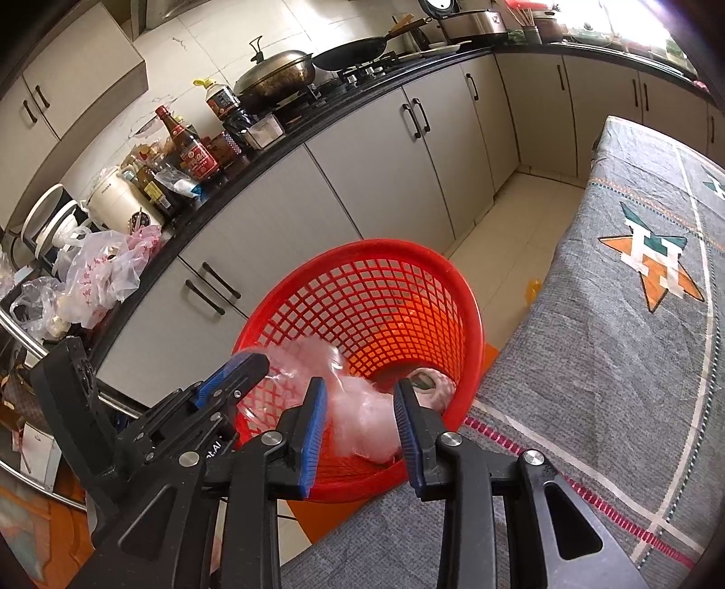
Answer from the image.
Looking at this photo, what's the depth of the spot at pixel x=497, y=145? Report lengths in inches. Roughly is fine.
41
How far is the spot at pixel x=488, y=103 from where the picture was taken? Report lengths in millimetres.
877
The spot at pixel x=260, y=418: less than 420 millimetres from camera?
Yes.
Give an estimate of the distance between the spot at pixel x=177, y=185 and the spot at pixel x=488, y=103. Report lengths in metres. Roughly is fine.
1.26
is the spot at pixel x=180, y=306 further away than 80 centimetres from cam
No.
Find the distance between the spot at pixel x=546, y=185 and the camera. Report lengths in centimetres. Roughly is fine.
113
